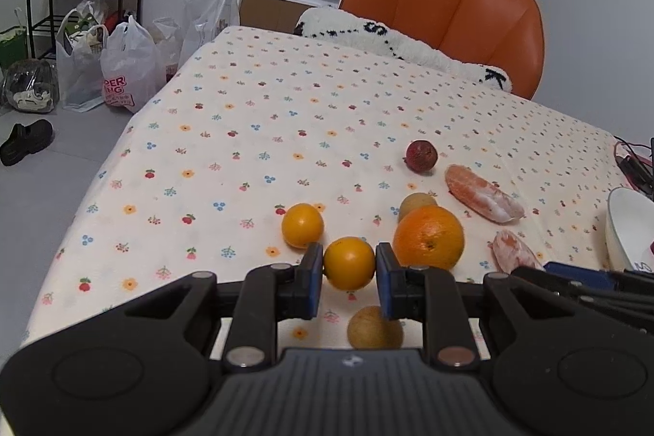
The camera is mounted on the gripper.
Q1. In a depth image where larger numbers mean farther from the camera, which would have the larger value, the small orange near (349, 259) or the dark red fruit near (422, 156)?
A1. The dark red fruit.

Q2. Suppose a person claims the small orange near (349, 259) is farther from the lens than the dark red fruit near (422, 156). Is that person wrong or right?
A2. Wrong.

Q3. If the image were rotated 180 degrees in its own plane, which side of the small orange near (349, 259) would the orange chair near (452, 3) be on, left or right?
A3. Left.

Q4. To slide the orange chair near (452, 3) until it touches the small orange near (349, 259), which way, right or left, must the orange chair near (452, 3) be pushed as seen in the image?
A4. Left.

